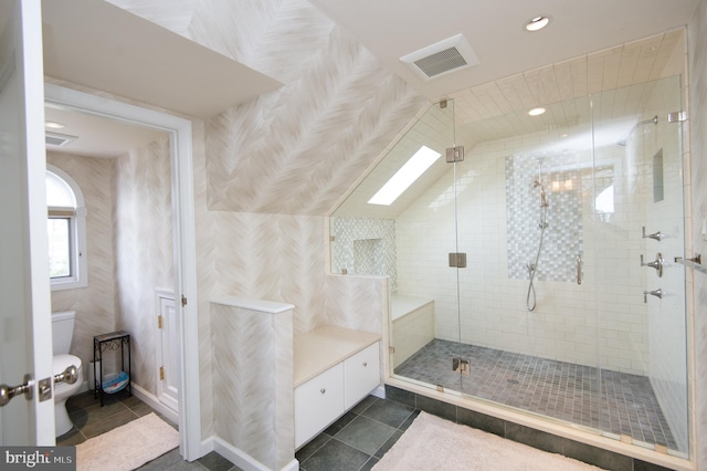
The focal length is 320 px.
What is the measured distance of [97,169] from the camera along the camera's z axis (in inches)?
122

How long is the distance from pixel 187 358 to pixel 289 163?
1.43m

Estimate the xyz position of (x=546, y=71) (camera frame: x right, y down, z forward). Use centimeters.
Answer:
(126, -107, 207)

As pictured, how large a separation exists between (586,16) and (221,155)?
211 cm

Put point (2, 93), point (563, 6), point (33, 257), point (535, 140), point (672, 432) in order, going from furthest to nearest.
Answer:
1. point (535, 140)
2. point (672, 432)
3. point (563, 6)
4. point (2, 93)
5. point (33, 257)

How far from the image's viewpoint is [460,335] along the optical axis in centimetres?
292

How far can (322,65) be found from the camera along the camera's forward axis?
171cm

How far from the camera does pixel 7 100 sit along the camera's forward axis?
3.14 ft

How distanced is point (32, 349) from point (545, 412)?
265 centimetres

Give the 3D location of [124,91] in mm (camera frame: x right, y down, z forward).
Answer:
(-1237, -778, 1706)

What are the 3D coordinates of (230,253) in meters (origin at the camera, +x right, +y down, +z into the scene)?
(-0.89, 0.13, 2.27)

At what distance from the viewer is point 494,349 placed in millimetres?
2965

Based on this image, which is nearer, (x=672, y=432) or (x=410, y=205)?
(x=672, y=432)

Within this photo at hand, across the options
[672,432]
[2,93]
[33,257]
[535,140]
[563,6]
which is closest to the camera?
[33,257]

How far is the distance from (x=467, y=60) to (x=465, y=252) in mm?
1582

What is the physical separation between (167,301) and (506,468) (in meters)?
2.65

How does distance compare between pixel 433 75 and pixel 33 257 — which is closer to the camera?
pixel 33 257

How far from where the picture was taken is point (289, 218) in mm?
2748

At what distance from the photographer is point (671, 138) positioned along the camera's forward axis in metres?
1.84

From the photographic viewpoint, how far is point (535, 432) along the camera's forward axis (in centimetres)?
201

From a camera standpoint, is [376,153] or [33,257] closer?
[33,257]

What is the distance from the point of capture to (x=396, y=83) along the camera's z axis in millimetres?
2102

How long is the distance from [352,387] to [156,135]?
2.49 meters
